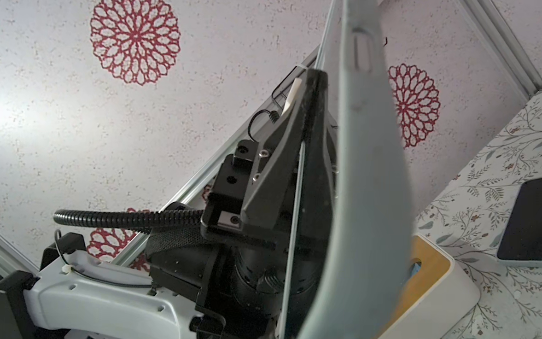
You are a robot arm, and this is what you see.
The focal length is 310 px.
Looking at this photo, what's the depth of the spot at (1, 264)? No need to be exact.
approx. 67 cm

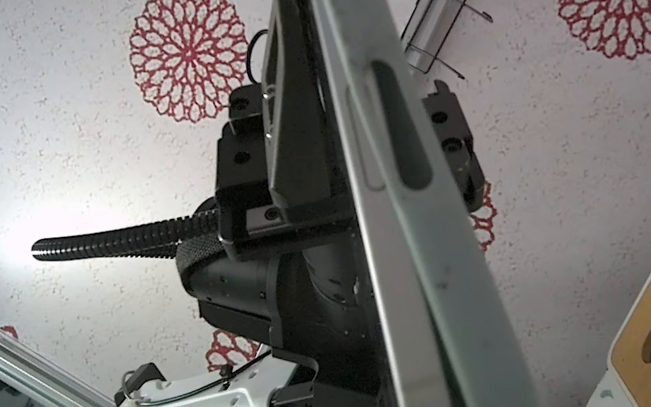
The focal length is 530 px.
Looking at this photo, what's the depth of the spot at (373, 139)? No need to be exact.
approx. 8 cm

